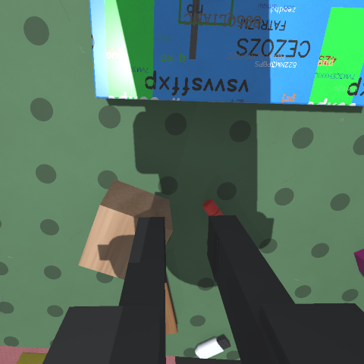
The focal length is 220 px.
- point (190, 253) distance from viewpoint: 20 cm
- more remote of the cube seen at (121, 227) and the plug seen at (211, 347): the plug
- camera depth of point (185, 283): 21 cm
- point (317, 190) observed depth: 19 cm
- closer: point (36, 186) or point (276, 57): point (276, 57)
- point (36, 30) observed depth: 13 cm
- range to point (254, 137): 17 cm
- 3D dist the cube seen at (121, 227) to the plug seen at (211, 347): 19 cm
